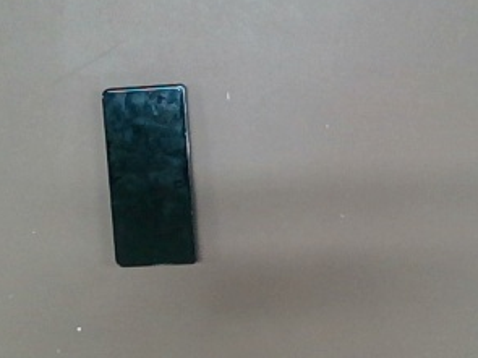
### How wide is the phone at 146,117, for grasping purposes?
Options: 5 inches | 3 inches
3 inches

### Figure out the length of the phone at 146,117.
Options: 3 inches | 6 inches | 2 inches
6 inches

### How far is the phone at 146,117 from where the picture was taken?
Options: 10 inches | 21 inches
21 inches

